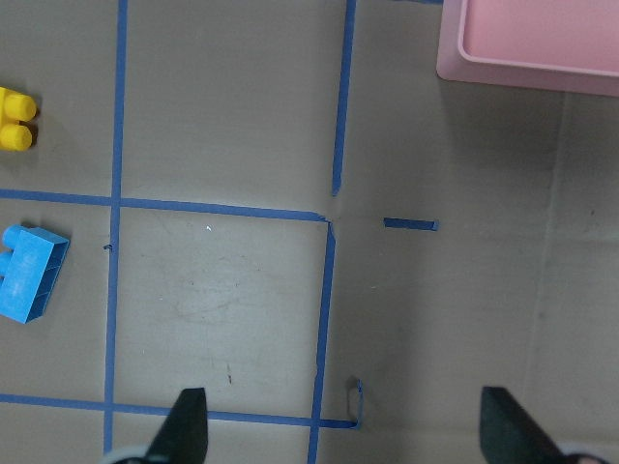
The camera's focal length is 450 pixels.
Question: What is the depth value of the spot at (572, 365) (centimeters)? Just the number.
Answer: 51.2

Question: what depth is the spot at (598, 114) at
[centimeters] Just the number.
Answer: 48.1

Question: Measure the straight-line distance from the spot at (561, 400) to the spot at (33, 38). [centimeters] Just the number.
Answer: 71.3

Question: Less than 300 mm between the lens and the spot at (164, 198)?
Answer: No

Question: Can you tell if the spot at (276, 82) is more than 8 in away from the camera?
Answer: Yes

